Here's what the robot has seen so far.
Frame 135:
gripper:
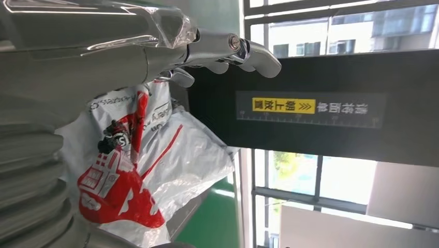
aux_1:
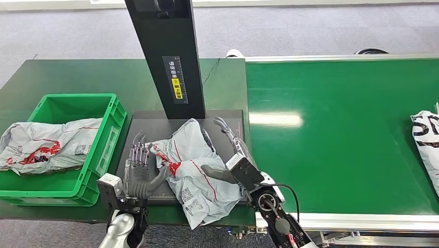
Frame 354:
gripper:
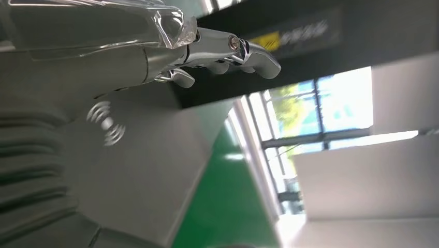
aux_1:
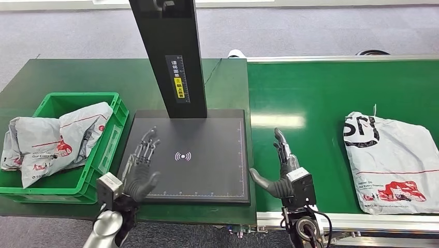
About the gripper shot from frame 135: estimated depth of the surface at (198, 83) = 39 cm.
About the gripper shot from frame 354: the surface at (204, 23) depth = 35 cm.
